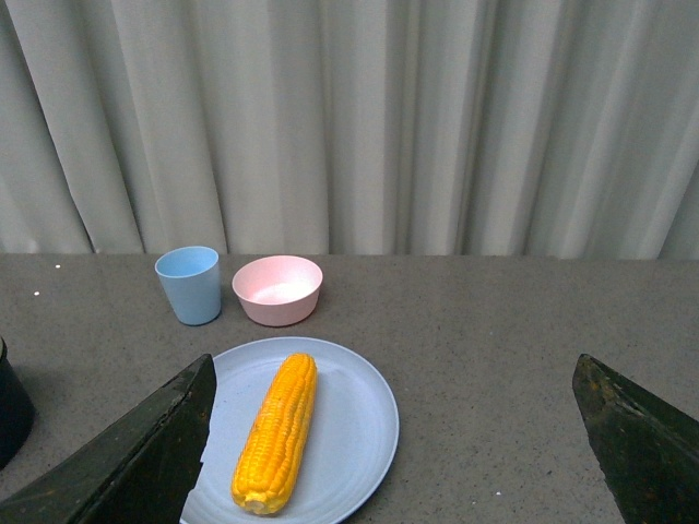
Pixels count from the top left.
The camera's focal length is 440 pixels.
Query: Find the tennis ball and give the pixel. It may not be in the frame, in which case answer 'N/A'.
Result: N/A
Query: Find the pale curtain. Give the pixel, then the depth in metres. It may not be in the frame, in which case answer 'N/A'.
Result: 350,121, 0.63 metres
